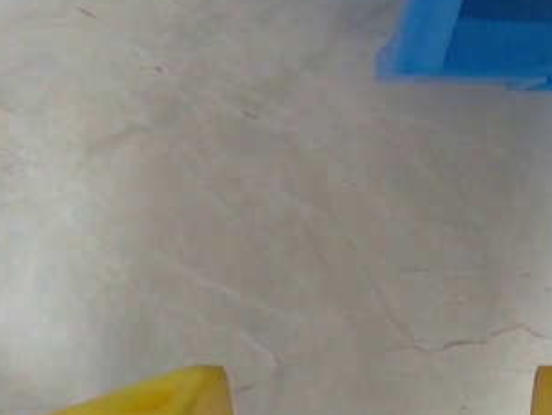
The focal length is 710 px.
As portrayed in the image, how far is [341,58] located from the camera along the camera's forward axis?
23.0cm

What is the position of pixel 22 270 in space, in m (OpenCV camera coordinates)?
(-0.078, 0.019, 0.236)

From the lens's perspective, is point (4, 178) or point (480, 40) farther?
point (4, 178)

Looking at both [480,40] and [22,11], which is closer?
[480,40]

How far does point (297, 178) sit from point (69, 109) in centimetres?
7.5

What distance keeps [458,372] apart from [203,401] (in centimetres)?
17.4

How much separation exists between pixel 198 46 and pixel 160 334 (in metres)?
0.093

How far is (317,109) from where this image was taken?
23.2 centimetres

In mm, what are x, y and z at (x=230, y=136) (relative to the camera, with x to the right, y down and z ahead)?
(-14, -23, 232)

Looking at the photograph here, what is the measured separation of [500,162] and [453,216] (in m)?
0.025

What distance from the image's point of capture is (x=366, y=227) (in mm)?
235

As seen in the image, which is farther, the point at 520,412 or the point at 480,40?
the point at 520,412

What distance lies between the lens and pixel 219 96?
231mm

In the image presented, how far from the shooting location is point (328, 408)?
0.241 meters

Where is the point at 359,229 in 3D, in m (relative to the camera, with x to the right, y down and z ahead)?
(0.028, 0.007, 0.235)

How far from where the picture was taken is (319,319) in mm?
238

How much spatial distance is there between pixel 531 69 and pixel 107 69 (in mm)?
131

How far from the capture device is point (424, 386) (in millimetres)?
240

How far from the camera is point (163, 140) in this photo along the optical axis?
23.2 centimetres

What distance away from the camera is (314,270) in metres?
0.237

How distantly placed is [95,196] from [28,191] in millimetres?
20
